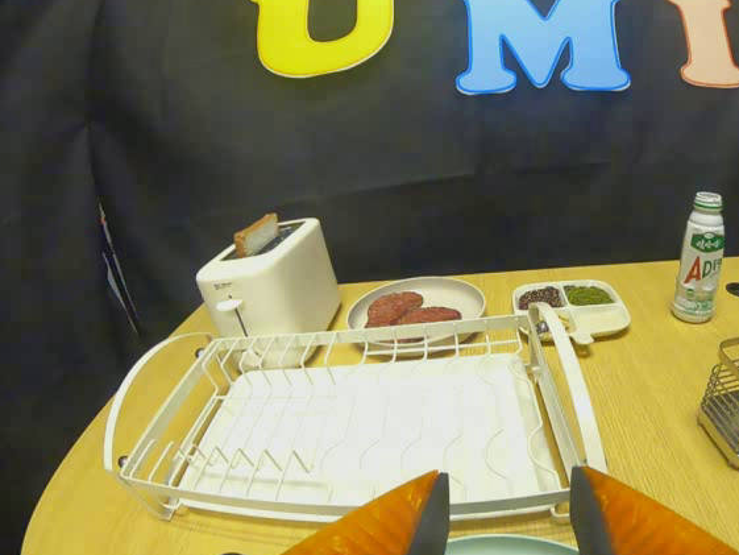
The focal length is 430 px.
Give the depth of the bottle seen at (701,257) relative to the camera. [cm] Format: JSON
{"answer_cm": 40.8}
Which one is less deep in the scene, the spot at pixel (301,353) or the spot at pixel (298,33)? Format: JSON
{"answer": "spot at pixel (301,353)"}
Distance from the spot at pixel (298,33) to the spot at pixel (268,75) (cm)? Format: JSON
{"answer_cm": 11.2}
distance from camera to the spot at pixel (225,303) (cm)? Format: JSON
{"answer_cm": 50.2}
